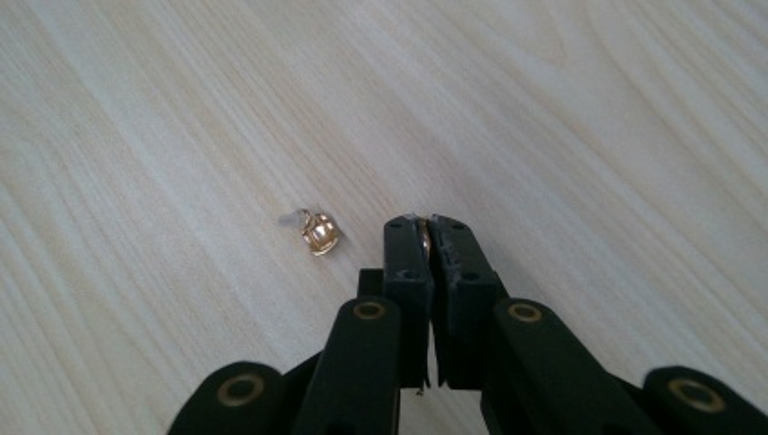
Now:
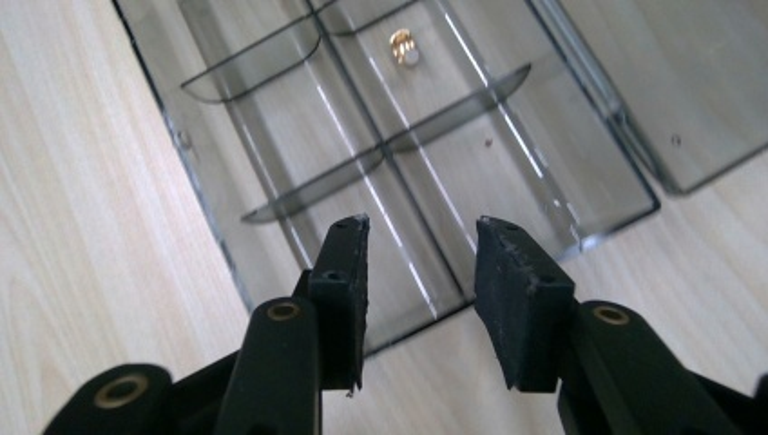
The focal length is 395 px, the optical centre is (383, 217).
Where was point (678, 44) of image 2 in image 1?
out of view
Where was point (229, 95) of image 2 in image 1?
out of view
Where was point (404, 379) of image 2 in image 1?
out of view
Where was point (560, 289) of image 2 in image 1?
on the gripper
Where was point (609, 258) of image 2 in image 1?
out of view
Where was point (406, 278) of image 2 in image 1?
out of view
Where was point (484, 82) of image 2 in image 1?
out of view
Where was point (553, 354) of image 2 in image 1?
on the gripper
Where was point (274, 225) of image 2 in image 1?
out of view
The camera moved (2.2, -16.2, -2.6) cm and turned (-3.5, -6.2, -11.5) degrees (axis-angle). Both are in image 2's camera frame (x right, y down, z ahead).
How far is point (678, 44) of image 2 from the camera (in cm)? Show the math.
In image 1: out of view, so can't triangulate
Depth ≈ 16.0 cm
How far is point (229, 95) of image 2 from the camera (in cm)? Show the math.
In image 1: out of view, so can't triangulate
Depth ≈ 17.2 cm
